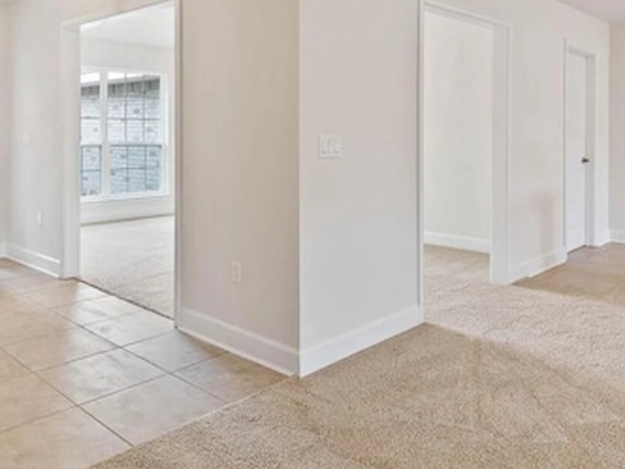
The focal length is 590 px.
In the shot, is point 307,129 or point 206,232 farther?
point 206,232

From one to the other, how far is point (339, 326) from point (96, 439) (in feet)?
4.50

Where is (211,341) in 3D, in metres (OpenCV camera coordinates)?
(-0.60, 0.62, 3.52)

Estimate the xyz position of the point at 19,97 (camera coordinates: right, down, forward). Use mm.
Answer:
(-2770, -1298, 5333)

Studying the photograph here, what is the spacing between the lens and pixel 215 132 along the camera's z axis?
3.38 meters

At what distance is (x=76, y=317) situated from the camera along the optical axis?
3.96m

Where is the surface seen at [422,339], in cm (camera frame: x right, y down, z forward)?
(64, 61, 363)

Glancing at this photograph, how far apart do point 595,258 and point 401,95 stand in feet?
11.5

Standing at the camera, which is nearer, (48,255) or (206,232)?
(206,232)

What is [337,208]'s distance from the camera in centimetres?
322

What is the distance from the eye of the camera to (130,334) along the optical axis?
3.66 m

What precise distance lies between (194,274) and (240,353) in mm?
588

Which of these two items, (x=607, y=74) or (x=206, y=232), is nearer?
(x=206, y=232)

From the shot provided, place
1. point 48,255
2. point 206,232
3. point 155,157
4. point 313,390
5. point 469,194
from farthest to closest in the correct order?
point 155,157 > point 469,194 > point 48,255 > point 206,232 > point 313,390

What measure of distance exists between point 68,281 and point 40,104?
1.60m

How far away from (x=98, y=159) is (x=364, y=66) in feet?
19.7

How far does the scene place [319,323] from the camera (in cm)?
316

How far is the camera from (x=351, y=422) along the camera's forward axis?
102 inches

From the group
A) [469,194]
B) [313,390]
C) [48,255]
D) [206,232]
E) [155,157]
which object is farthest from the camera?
[155,157]

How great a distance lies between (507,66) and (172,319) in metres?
3.22

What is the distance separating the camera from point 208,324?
3.56m

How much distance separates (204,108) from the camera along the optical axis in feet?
11.2

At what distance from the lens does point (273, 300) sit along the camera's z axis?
316cm
